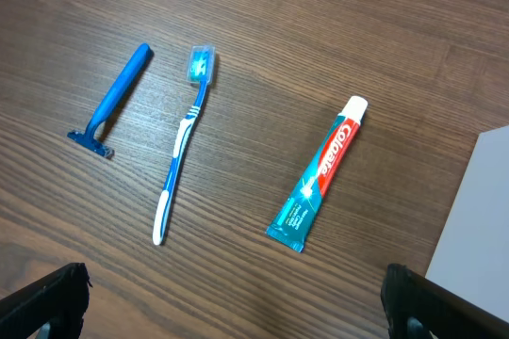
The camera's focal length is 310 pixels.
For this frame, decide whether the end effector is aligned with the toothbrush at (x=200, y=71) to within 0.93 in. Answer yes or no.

No.

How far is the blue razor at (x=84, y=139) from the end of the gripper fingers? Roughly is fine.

9 in, roughly.

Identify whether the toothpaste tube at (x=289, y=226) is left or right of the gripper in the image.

I'm going with right.

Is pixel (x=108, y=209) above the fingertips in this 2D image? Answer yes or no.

Yes.

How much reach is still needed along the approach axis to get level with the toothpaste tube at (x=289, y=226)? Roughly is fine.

Looks like 6 in.

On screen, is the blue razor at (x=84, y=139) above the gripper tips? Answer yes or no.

Yes.

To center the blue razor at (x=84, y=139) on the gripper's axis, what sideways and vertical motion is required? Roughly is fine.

Go 5 in left and 1 in down.

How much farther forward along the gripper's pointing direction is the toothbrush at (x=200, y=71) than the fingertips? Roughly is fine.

9 in.

